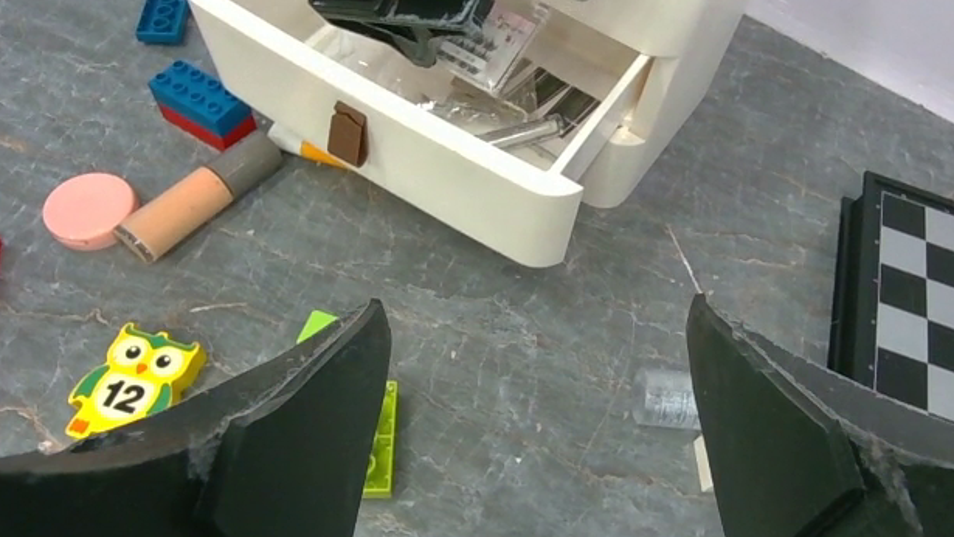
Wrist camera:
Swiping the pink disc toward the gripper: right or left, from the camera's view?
right

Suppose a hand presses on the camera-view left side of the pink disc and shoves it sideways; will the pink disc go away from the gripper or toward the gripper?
toward the gripper

